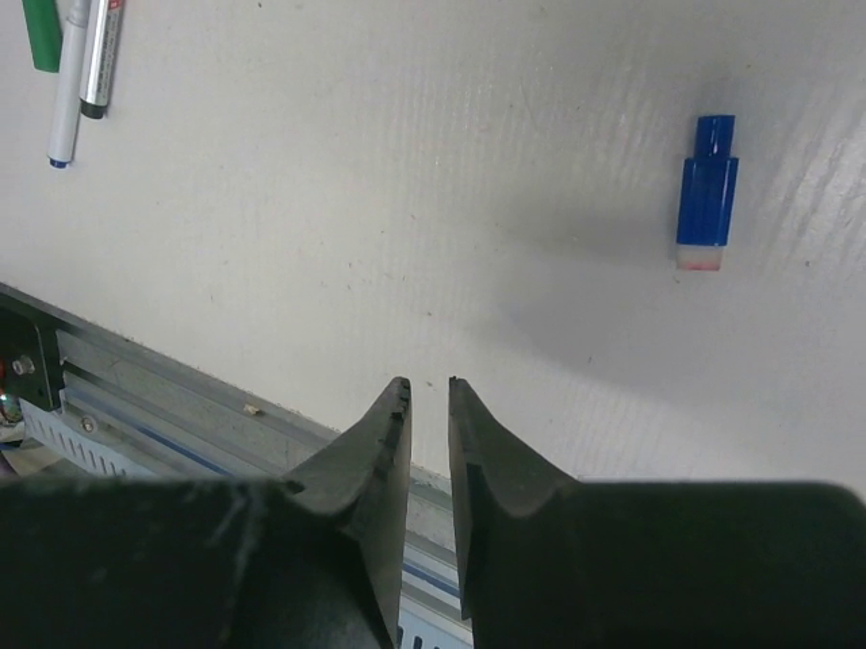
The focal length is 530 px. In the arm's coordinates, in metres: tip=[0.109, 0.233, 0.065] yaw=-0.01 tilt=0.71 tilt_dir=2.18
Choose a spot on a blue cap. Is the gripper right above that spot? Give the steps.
Blue cap: at (708, 172)
Where the gripper would land: (491, 339)
Error right in the picture ≈ 0.062 m
Error up in the picture ≈ 0.061 m
Picture right, in the arm's axes = (cos(yaw), sin(yaw)) = (cos(-0.01), sin(-0.01)) = (1.000, -0.010)
Picture up, in the arm's axes = (-sin(yaw), cos(yaw)) = (0.010, 1.000)
Move = error right * picture right + error up * picture up = 0.062 * (1.000, -0.010) + 0.061 * (0.010, 1.000) = (0.063, 0.060) m
Goal = tip + move = (0.109, 0.233) + (0.063, 0.060) = (0.172, 0.293) m
Length of the move = sqrt(0.063^2 + 0.060^2) = 0.087 m
Lined up (within 0.02 m)? 0.087 >= 0.02, so no
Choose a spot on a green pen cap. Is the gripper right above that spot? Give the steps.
Green pen cap: at (49, 53)
Where the gripper would land: (491, 339)
Error right in the picture ≈ -0.212 m
Error up in the picture ≈ 0.106 m
Picture right, in the arm's axes = (cos(yaw), sin(yaw)) = (cos(-0.01), sin(-0.01)) = (1.000, -0.010)
Picture up, in the arm's axes = (-sin(yaw), cos(yaw)) = (0.010, 1.000)
Move = error right * picture right + error up * picture up = -0.212 * (1.000, -0.010) + 0.106 * (0.010, 1.000) = (-0.211, 0.108) m
Goal = tip + move = (0.109, 0.233) + (-0.211, 0.108) = (-0.102, 0.341) m
Length of the move = sqrt((-0.211)^2 + 0.108^2) = 0.237 m
Lined up (within 0.02 m)? 0.237 >= 0.02, so no
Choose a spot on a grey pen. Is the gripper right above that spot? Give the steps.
Grey pen: at (103, 26)
Where the gripper would land: (491, 339)
Error right in the picture ≈ -0.172 m
Error up in the picture ≈ 0.113 m
Picture right, in the arm's axes = (cos(yaw), sin(yaw)) = (cos(-0.01), sin(-0.01)) = (1.000, -0.010)
Picture up, in the arm's axes = (-sin(yaw), cos(yaw)) = (0.010, 1.000)
Move = error right * picture right + error up * picture up = -0.172 * (1.000, -0.010) + 0.113 * (0.010, 1.000) = (-0.171, 0.115) m
Goal = tip + move = (0.109, 0.233) + (-0.171, 0.115) = (-0.062, 0.348) m
Length of the move = sqrt((-0.171)^2 + 0.115^2) = 0.206 m
Lined up (within 0.02 m)? 0.206 >= 0.02, so no
